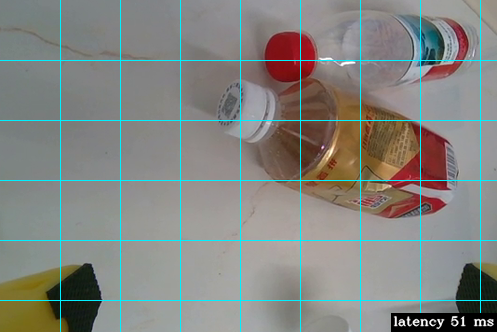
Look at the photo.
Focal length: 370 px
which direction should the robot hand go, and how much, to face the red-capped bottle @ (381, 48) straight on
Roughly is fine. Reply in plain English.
75 mm to the right and 22 mm up in the end effector's frame.
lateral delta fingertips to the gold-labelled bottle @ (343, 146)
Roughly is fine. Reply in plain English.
Around 38 mm to the right.
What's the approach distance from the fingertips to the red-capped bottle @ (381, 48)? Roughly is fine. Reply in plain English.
About 191 mm along the axis.
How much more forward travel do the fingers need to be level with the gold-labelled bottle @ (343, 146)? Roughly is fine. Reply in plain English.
That'd be 111 mm.
